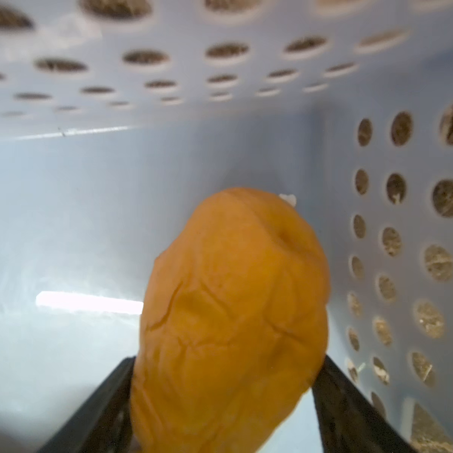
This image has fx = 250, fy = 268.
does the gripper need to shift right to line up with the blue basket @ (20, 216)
no
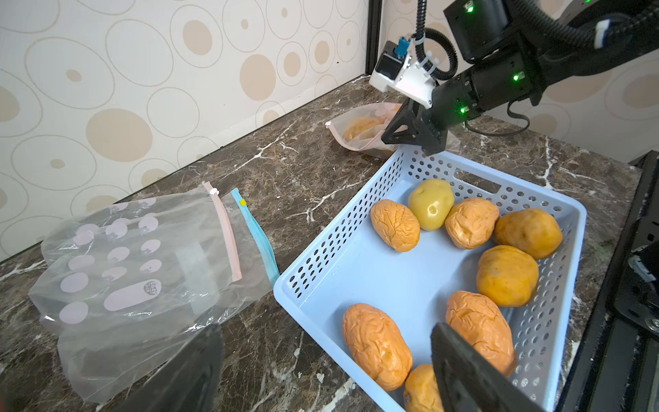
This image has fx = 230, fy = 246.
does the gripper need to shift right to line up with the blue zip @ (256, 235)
no
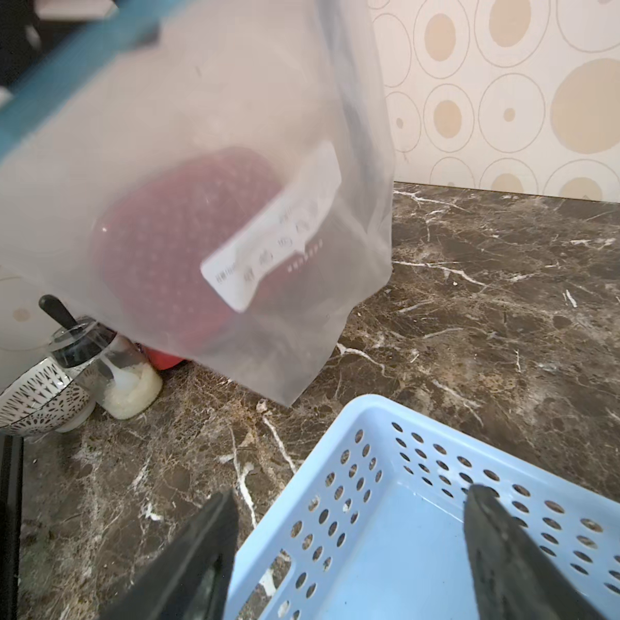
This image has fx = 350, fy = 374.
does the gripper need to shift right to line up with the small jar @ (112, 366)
no
